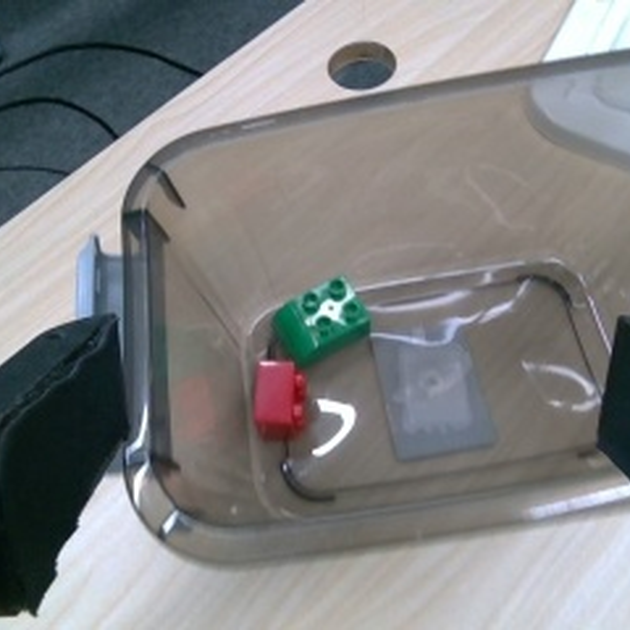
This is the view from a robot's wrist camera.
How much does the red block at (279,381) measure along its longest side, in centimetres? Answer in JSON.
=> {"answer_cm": 3.9}
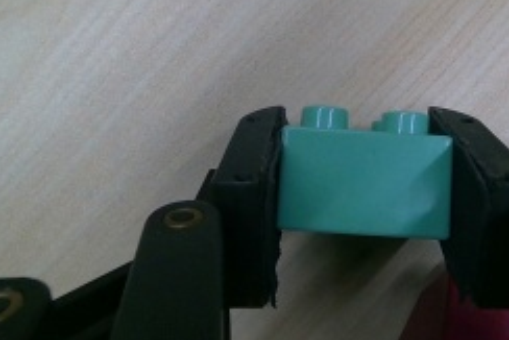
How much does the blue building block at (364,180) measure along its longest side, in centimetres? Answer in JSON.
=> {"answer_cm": 3.1}
